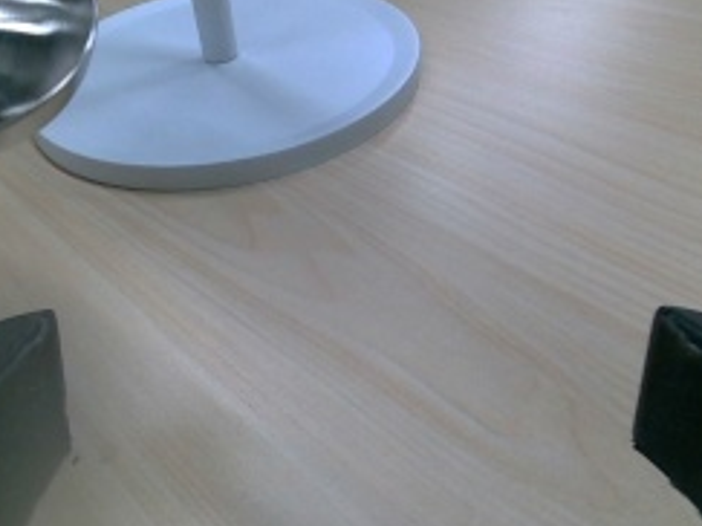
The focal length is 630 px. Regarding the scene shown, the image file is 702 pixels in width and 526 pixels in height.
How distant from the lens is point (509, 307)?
0.209m

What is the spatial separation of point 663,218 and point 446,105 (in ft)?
0.363

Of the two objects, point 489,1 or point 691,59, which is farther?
point 489,1

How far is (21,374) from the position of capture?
73 millimetres

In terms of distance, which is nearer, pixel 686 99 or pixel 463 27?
pixel 686 99

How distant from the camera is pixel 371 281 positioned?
0.722 ft

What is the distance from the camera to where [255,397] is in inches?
7.33

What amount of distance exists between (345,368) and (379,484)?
0.130 ft

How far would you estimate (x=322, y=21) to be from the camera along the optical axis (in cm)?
35.5

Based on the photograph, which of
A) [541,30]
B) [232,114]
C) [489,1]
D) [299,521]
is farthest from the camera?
[489,1]

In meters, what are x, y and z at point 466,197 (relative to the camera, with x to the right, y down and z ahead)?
(0.044, -0.025, 0.252)

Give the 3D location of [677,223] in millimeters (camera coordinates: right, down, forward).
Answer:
(116, -14, 236)

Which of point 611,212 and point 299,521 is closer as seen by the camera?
point 299,521

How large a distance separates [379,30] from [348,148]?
0.098m

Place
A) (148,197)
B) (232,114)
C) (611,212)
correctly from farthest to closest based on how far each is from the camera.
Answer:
(232,114) → (148,197) → (611,212)

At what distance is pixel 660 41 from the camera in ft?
1.113

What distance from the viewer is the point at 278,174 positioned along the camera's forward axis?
267 mm

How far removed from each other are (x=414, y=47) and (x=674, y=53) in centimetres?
12.8

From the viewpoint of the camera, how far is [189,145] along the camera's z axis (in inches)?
10.63

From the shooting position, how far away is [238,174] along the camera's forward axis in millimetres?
262

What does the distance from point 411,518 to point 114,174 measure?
0.190 meters

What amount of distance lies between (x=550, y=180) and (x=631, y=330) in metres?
0.079

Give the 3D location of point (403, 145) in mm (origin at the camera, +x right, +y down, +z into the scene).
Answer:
(22, -51, 281)
